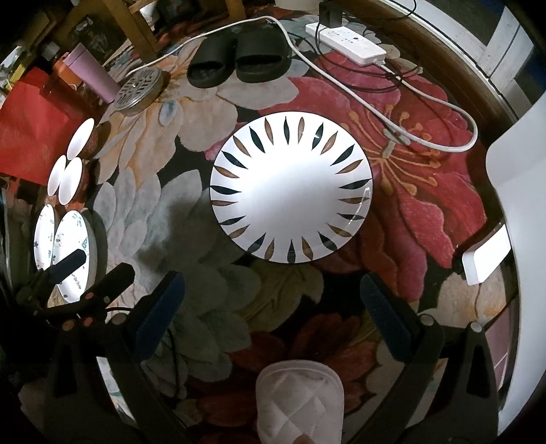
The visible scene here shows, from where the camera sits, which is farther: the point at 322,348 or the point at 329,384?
the point at 322,348

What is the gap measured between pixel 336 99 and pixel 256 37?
0.677ft

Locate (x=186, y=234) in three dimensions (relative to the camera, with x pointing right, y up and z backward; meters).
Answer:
(-0.116, -0.024, -0.276)

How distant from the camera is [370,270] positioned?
23.2 cm

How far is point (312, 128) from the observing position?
0.268 meters

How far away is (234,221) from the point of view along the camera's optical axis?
253mm

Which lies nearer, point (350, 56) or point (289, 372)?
point (289, 372)

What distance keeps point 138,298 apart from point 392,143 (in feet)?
1.515

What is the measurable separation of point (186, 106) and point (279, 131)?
0.200 m

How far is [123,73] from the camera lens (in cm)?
42.5

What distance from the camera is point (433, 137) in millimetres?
262

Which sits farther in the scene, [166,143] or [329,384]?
[166,143]

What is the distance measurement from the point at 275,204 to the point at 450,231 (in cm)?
26.4

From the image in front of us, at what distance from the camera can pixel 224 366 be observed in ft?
0.748

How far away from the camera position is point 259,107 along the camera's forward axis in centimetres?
31.0

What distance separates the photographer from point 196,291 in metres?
0.257

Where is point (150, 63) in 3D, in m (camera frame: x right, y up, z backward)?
(-0.330, 0.427, -0.391)
